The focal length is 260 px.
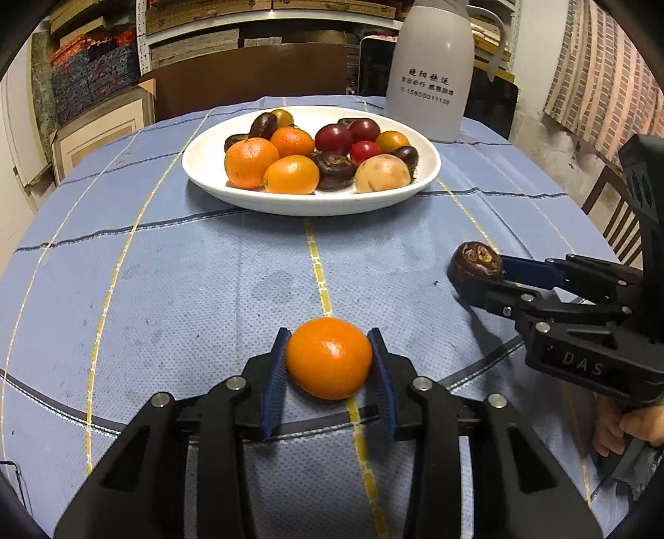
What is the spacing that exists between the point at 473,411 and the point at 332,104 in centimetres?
53.0

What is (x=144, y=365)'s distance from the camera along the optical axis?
11.1 cm

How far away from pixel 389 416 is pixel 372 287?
9.3 cm

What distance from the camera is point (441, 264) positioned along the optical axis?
172 mm

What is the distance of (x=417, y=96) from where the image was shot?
30.4 centimetres

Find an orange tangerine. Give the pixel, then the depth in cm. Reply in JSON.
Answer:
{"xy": [328, 357], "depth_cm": 9.4}

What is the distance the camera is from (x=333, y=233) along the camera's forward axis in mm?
184

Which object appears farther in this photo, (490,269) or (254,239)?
(254,239)

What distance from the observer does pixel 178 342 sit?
12.2 centimetres

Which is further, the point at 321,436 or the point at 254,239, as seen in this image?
the point at 254,239

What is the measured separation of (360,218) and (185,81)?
107.7 cm

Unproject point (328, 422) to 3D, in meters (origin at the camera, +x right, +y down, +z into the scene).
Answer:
(0.000, 0.069, 0.104)

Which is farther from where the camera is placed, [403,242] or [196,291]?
[403,242]

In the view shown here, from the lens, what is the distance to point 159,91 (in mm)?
674

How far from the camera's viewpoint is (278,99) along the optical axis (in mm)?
448

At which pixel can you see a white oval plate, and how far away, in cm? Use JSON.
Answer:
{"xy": [207, 163], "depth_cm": 22.1}

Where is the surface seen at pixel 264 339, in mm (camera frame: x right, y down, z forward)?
(-34, 35, 129)

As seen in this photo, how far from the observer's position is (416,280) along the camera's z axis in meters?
0.161

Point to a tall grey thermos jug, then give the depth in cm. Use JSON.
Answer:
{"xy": [429, 70], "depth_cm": 26.4}

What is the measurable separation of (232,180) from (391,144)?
0.153 m
